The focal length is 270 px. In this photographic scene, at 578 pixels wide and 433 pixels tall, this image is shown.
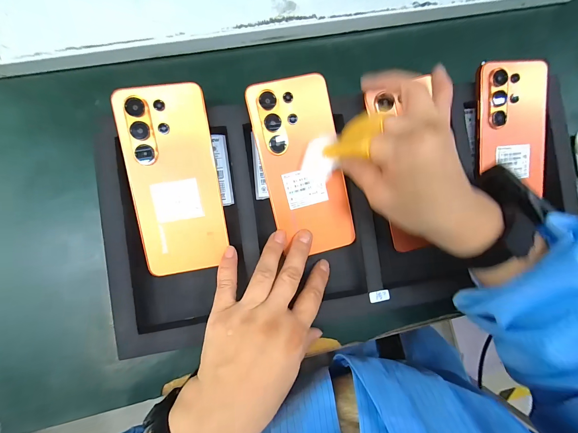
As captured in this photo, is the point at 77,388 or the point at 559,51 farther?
the point at 559,51

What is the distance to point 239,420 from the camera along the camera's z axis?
185 millimetres

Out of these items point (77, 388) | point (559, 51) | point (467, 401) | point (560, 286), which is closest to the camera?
point (560, 286)

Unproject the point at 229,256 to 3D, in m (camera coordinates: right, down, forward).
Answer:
(-0.053, 0.036, 0.238)

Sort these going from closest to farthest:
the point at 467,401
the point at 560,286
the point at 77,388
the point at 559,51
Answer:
the point at 560,286 < the point at 467,401 < the point at 77,388 < the point at 559,51

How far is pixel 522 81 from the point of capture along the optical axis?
274mm

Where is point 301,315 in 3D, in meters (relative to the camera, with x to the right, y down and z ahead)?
(0.010, 0.083, 0.221)

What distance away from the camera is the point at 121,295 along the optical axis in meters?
0.237

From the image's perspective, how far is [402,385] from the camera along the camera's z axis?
0.216m

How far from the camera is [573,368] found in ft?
0.624

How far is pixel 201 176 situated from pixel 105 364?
0.698 feet

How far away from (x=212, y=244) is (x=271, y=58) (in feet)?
0.700

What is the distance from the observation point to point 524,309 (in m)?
0.198

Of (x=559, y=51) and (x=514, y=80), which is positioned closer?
(x=514, y=80)

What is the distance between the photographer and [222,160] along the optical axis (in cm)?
27.1

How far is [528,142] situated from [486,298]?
7.38 inches

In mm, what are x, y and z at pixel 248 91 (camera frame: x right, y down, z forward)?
(-37, -113, 240)

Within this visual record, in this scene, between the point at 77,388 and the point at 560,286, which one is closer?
the point at 560,286

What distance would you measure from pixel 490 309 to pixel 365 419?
13.2 cm

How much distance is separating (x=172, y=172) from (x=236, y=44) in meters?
0.151

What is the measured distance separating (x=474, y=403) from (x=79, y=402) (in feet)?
1.137

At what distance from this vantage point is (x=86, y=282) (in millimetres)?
269

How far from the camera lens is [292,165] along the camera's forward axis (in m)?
0.255
